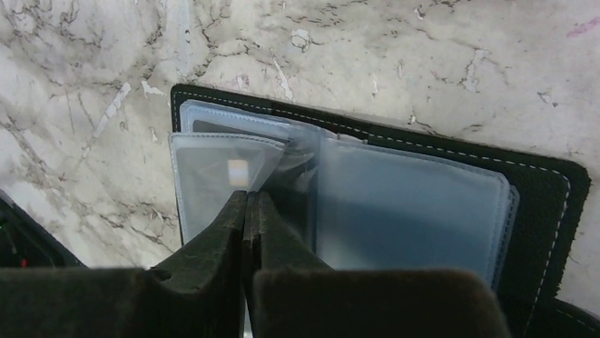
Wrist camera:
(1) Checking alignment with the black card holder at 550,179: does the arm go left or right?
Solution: right
